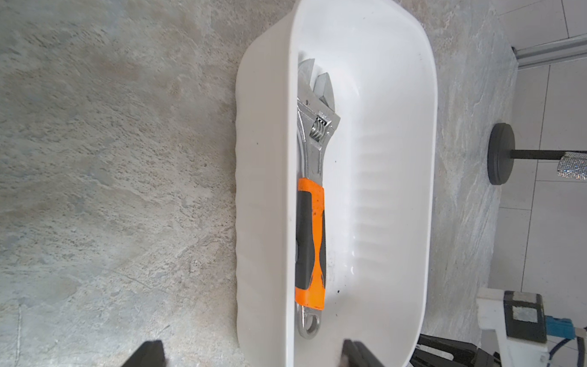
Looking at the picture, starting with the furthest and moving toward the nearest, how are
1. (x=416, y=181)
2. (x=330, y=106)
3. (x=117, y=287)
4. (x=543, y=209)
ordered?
(x=543, y=209) > (x=416, y=181) > (x=330, y=106) > (x=117, y=287)

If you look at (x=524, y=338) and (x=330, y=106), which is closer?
(x=330, y=106)

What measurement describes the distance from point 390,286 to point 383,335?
4.1 cm

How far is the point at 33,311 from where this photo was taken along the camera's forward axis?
0.113m

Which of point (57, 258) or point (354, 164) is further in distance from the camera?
point (354, 164)

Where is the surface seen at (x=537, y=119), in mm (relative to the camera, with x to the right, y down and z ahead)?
(501, -125, 673)

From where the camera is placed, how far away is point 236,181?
17.9cm

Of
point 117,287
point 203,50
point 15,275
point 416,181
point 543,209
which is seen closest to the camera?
point 15,275

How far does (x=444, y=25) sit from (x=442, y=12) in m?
0.016

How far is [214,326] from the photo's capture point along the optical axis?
0.180 m

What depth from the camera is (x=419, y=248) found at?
0.851ft

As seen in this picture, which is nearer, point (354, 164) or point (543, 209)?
point (354, 164)

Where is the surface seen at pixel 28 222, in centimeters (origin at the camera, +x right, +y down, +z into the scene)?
(-11.5, 1.6, 11.0)

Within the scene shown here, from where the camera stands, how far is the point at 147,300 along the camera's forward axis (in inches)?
5.86

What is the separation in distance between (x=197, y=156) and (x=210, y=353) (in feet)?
0.390

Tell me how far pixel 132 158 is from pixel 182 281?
0.073m

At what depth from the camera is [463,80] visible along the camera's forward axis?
45.9 centimetres

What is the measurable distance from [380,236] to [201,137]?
0.184 meters

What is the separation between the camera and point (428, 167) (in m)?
0.251

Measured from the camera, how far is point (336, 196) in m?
0.255

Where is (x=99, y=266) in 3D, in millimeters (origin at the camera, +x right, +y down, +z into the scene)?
(-96, 38, 131)

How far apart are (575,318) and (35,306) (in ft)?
2.645

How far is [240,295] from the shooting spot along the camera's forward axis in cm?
17.9
